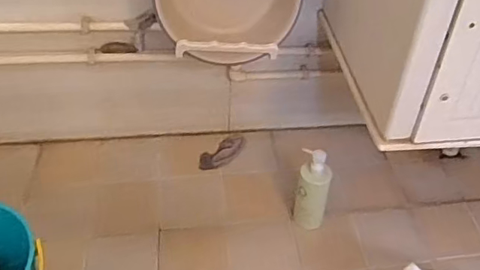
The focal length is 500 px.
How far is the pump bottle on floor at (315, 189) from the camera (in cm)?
113.4
